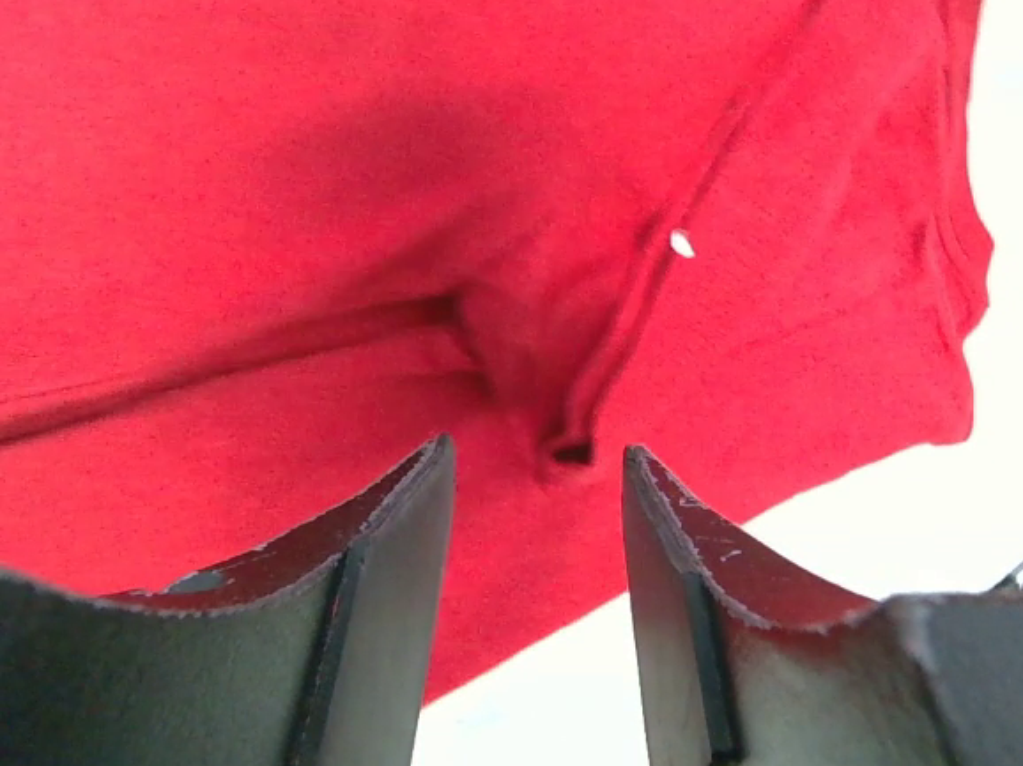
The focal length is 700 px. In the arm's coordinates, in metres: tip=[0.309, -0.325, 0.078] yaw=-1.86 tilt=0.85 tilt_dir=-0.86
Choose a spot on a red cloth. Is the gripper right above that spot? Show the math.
Red cloth: at (344, 204)
Going straight down, the gripper lands at: (440, 403)
Error right in the image ≈ -0.025 m
Error up in the image ≈ 0.054 m
Image right, in the arm's axes = (cos(yaw), sin(yaw)) = (cos(-1.86), sin(-1.86)) = (-0.285, -0.958)
Image up, in the arm's axes = (-sin(yaw), cos(yaw)) = (0.958, -0.285)
Move = error right × image right + error up × image up = -0.025 × (-0.285, -0.958) + 0.054 × (0.958, -0.285) = (0.059, 0.009) m
Goal = tip + move = (0.309, -0.325) + (0.059, 0.009) = (0.368, -0.316) m
Distance to move = √(0.059² + 0.009²) = 0.060 m
Lined up (within 0.02 m)? 0.060 ≥ 0.02, so no
